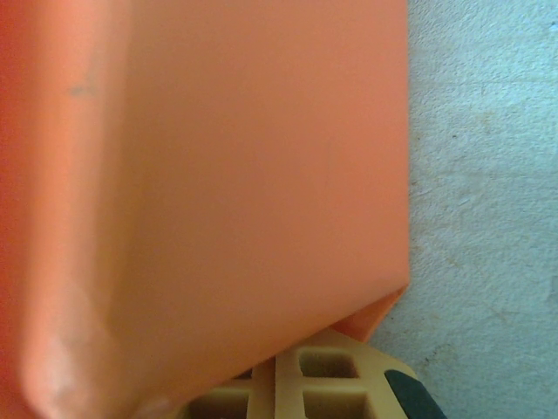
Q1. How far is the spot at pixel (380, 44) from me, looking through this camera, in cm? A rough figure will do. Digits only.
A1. 8

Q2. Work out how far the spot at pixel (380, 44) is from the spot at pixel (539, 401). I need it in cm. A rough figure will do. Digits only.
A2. 8

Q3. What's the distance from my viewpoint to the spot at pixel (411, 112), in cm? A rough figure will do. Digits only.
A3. 8

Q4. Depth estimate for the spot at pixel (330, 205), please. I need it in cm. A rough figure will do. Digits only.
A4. 6

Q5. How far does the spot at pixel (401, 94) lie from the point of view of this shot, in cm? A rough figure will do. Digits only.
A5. 8

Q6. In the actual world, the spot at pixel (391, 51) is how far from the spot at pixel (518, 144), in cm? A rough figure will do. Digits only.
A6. 3

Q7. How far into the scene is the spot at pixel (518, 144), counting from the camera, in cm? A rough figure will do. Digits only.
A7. 7

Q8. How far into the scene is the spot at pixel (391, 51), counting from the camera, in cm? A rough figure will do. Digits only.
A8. 8

